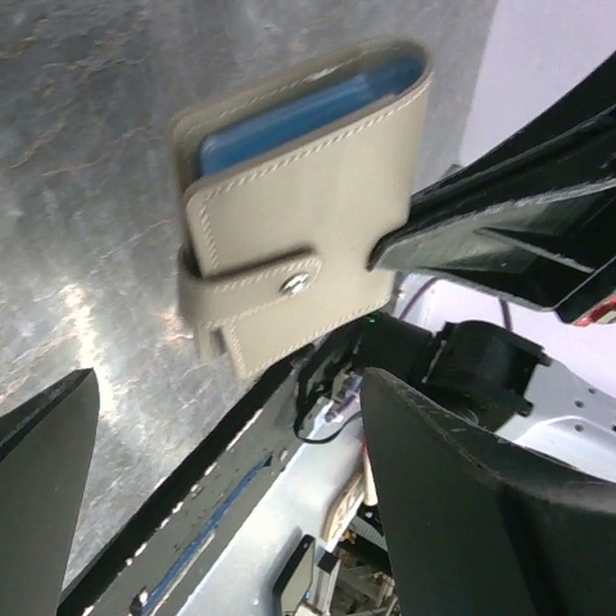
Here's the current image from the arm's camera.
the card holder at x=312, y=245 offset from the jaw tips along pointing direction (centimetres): 4.1
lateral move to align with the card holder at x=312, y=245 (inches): right 1.0
